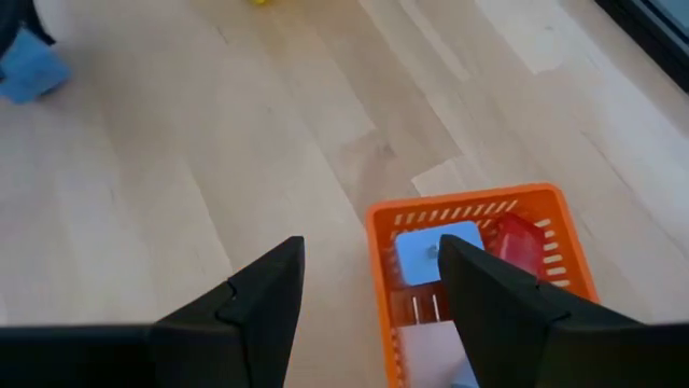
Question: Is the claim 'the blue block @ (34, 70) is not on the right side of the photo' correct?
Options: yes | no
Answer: yes

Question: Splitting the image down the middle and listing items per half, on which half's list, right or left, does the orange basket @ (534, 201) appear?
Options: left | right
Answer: right

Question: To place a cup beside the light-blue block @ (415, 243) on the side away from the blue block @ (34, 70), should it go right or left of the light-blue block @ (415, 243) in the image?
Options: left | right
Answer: right

